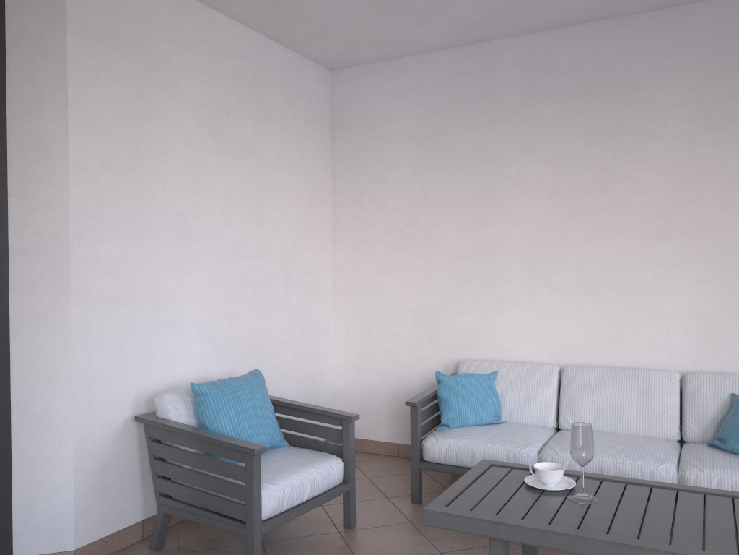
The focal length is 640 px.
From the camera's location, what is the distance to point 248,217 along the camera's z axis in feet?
13.2

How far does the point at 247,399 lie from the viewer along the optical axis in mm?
3291

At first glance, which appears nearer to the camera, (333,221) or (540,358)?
(540,358)

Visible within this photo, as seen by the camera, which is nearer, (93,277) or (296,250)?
(93,277)

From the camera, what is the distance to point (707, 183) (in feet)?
12.2

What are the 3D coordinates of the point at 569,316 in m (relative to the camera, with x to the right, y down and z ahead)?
(1.28, 0.25, 4.10)

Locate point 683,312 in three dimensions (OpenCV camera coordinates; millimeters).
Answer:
(1861, 207, 3790)

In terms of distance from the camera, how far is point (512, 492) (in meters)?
2.53

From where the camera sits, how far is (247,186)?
402 cm

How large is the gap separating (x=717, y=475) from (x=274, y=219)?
115 inches

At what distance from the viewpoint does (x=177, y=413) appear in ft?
10.3

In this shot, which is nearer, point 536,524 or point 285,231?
point 536,524

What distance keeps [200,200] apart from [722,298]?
3.06 meters

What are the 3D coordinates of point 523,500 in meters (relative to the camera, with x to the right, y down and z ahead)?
(0.59, 0.85, 2.44)

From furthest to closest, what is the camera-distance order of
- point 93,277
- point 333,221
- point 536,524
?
point 333,221, point 93,277, point 536,524

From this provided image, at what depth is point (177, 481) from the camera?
308 centimetres

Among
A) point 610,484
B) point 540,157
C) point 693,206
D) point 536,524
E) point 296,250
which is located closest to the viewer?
point 536,524

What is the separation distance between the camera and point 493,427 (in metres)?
3.80

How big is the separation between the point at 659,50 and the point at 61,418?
3827mm

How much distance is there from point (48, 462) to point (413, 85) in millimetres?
3304

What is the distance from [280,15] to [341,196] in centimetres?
144

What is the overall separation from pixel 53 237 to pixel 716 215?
3.54m

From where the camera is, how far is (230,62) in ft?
12.7
